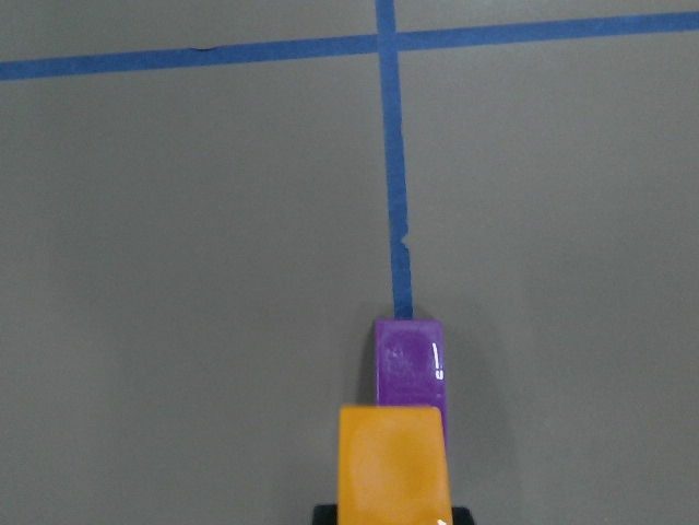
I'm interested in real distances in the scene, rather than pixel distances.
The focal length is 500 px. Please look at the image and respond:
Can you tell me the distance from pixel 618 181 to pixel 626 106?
0.039 m

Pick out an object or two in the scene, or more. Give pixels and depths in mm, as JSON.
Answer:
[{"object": "purple block", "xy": [410, 359], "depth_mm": 228}, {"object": "orange trapezoid", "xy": [393, 461], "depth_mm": 150}]

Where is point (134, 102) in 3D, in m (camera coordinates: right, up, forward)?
(-0.114, 0.084, 0.266)

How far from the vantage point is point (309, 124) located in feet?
0.862

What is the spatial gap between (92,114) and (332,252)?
14.7cm

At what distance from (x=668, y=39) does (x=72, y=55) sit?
1.025 ft

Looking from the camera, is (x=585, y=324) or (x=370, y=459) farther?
(x=585, y=324)

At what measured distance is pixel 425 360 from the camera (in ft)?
0.746

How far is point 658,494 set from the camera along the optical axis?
0.817 ft

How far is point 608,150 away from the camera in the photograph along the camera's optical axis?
258 mm

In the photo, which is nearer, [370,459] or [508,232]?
[370,459]

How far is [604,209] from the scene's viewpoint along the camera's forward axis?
0.256m

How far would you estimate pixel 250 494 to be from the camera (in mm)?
255

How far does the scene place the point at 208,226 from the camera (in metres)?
0.262

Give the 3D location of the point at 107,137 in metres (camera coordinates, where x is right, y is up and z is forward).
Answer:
(-0.128, 0.065, 0.266)

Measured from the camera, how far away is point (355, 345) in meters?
0.257

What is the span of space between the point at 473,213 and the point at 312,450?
145 mm

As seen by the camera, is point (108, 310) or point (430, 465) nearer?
point (430, 465)
